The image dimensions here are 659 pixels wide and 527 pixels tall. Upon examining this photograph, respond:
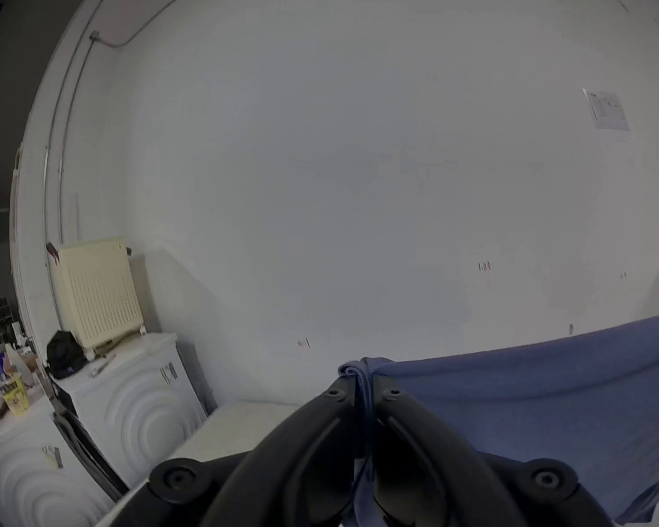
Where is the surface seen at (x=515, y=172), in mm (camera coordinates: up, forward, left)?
(281, 585, -551)

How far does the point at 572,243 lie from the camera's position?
1.795ft

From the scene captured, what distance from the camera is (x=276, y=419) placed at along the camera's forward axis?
0.80 metres

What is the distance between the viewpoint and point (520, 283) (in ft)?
2.06

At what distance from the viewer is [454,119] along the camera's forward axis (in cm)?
62.0

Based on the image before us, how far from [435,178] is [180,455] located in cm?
122.9

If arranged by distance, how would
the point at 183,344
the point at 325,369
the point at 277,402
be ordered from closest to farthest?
the point at 325,369, the point at 277,402, the point at 183,344

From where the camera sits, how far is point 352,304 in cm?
81.2

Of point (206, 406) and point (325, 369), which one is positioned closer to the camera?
point (325, 369)

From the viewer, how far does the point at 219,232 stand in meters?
0.94

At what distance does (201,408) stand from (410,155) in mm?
1363

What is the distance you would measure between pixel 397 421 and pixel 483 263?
0.74m

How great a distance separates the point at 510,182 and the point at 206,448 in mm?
1300

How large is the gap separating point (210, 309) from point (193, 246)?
0.28m

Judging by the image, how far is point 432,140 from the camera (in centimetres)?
65.4

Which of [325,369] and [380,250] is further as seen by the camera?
[325,369]

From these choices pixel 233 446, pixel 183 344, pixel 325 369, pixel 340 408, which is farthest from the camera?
pixel 183 344

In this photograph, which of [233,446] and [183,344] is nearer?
[233,446]

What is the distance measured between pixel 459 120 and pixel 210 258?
1.03 meters

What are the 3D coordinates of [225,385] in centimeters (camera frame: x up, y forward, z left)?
(-58.7, 108.1, 52.0)

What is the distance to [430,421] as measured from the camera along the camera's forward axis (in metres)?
0.07

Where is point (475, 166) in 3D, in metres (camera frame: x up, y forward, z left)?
(0.293, 0.625, -0.423)

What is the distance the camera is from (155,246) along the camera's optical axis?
109.8 cm
